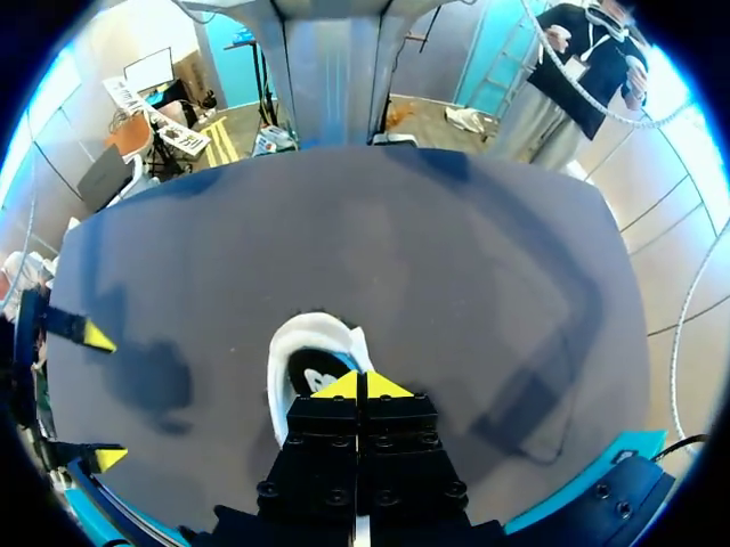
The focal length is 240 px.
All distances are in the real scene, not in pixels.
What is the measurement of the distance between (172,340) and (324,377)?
240mm

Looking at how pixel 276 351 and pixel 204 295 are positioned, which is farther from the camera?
pixel 204 295

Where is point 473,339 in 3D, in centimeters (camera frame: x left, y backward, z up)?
(-13.4, -26.4, -7.2)

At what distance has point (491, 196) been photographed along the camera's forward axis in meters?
0.35

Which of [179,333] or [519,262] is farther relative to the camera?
[519,262]

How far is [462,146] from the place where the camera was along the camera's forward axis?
59.81 inches

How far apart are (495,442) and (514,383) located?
82 mm

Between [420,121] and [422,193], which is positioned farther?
[420,121]

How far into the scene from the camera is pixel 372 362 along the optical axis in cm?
24.9

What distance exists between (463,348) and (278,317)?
0.22 metres

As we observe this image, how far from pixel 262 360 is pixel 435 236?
0.866 ft

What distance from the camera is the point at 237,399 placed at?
0.730ft

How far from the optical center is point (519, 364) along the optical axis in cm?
25.3

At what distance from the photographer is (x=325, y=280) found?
27.9 centimetres

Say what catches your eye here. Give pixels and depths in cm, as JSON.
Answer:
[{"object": "shoe", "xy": [299, 354], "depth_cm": 14.5}]

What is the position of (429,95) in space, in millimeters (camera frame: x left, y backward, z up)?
(-620, -1711, 1724)

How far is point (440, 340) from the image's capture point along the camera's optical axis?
0.858 feet

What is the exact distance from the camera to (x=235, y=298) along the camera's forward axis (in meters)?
0.26
